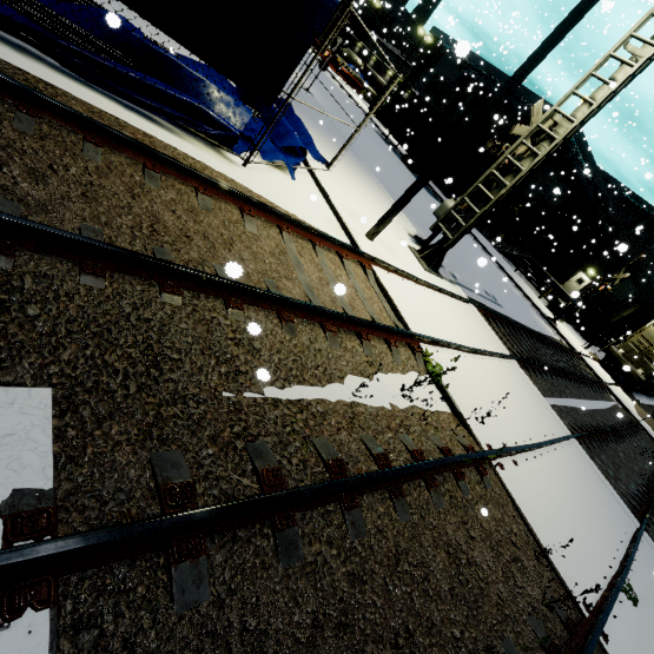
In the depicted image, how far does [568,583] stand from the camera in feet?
15.8

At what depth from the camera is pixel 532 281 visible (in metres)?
33.8

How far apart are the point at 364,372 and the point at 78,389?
11.0 feet

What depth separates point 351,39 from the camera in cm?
6679

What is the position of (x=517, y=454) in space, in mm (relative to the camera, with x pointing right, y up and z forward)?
(3269, -2146, 6412)

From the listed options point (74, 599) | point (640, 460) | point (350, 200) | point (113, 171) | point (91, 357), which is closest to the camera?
point (74, 599)

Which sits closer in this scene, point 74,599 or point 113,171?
point 74,599

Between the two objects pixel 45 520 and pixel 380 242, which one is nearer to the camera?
pixel 45 520

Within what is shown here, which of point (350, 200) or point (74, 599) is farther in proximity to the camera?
point (350, 200)

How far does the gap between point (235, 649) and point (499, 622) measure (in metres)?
2.79

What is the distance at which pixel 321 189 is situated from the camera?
369 inches

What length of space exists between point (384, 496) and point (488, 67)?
42.1 m

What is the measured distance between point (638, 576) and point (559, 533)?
2379 millimetres

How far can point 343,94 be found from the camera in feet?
123

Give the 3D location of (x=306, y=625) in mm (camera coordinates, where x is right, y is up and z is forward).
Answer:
(-120, -1890, 2516)

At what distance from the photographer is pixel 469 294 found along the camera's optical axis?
13891 mm

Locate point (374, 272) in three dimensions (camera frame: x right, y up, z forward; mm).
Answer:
(995, 1154, 7746)

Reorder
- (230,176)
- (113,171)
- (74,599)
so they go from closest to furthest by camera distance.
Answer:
(74,599), (113,171), (230,176)

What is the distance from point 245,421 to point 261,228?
3.38 m

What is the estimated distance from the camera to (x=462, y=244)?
21945 mm

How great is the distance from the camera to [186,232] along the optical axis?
4395 mm

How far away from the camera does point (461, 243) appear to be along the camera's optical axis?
21945mm

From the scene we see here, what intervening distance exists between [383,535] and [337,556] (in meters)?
0.61
